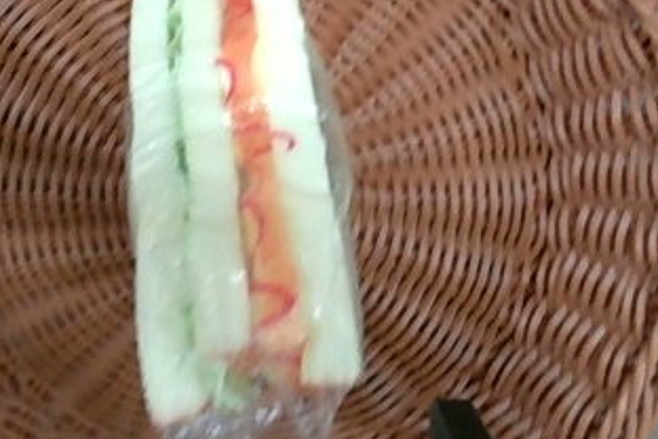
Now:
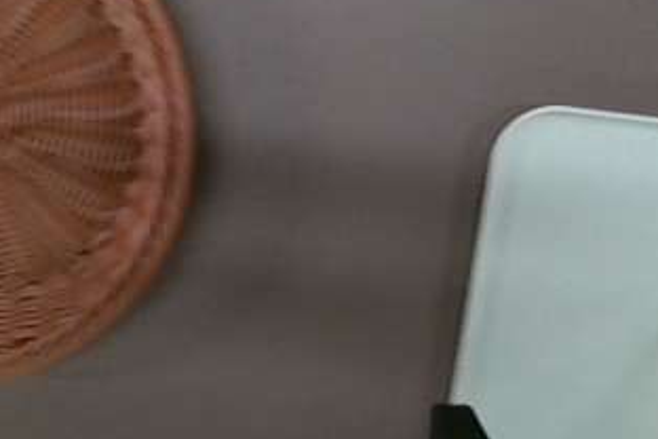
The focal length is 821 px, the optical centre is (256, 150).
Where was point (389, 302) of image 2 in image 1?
out of view
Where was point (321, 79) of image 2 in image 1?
out of view
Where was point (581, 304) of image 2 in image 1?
out of view
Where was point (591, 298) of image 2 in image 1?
out of view
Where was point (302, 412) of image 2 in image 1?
out of view
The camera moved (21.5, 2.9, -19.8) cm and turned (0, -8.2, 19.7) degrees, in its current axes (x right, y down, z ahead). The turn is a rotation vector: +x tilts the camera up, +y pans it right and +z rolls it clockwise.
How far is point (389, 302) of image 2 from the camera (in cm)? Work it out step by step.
In image 1: out of view, so can't triangulate
Estimated depth ≈ 49.5 cm
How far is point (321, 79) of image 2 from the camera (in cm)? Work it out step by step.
In image 1: out of view, so can't triangulate
Estimated depth ≈ 47.5 cm
